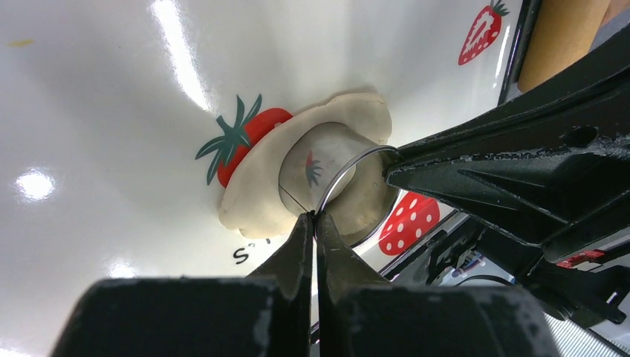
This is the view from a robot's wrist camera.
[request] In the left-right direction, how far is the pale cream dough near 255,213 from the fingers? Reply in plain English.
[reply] The TCP must translate sideways to align with the pale cream dough near 255,213, by 3.0 cm to the left.
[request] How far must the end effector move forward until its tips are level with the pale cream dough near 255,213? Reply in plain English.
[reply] Only counting the approach direction, the pale cream dough near 255,213 is forward of the fingertip plane by 0.7 cm.
